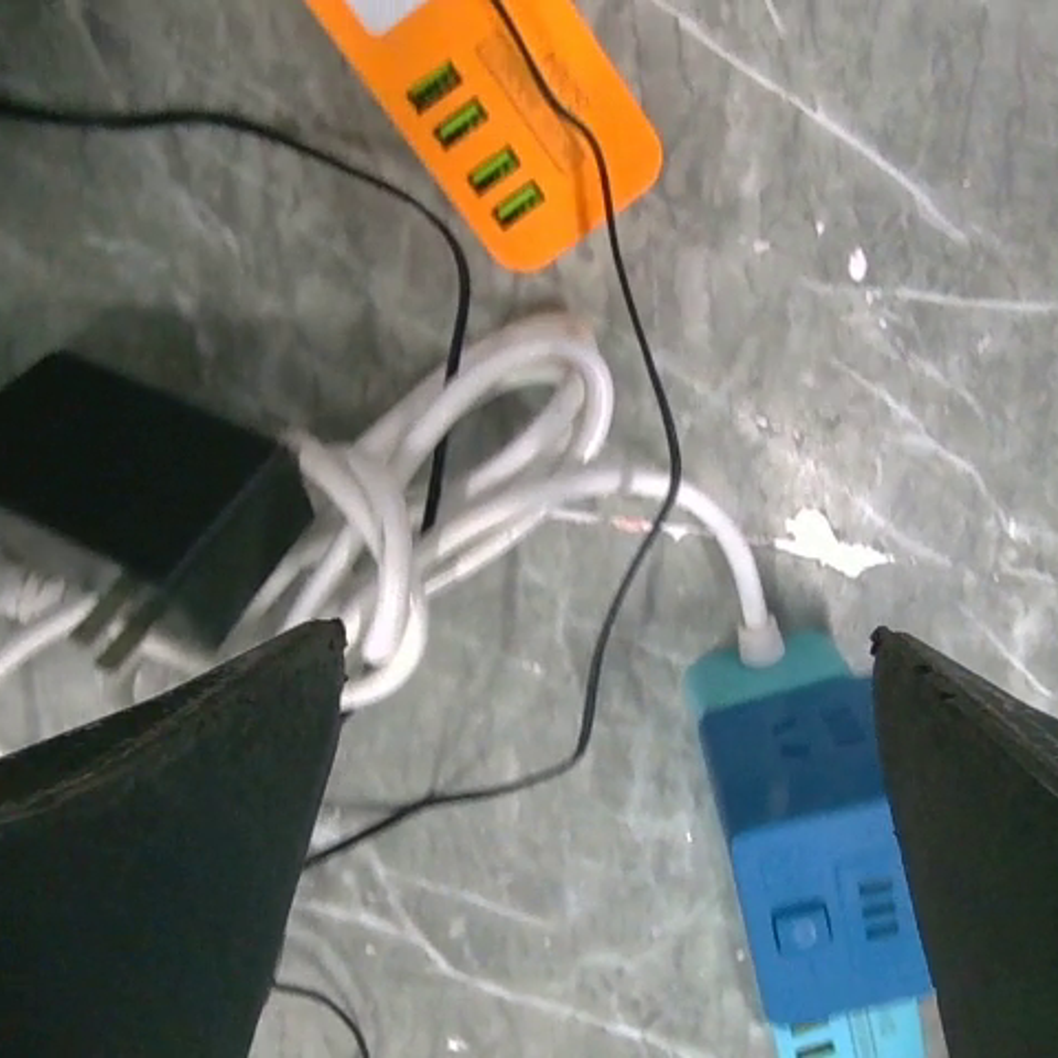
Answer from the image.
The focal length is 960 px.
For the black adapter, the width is 2.1 inches.
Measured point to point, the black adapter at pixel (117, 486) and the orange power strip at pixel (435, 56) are 4.7 inches apart.
